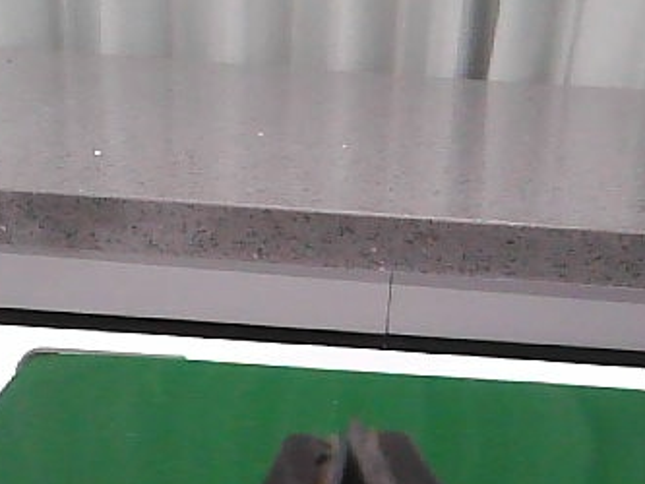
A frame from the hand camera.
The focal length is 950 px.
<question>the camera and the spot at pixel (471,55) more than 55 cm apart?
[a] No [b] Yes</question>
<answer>b</answer>
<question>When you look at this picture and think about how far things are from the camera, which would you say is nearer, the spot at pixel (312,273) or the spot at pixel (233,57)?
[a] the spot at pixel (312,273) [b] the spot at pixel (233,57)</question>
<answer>a</answer>
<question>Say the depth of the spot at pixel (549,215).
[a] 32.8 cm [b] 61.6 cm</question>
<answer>b</answer>
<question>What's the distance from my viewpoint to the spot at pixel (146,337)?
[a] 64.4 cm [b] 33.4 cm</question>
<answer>a</answer>
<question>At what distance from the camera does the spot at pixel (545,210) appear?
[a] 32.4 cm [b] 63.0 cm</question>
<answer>b</answer>
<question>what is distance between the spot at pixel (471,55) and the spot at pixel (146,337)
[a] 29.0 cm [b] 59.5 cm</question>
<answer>b</answer>
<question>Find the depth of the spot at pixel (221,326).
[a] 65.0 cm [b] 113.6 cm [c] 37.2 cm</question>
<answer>a</answer>
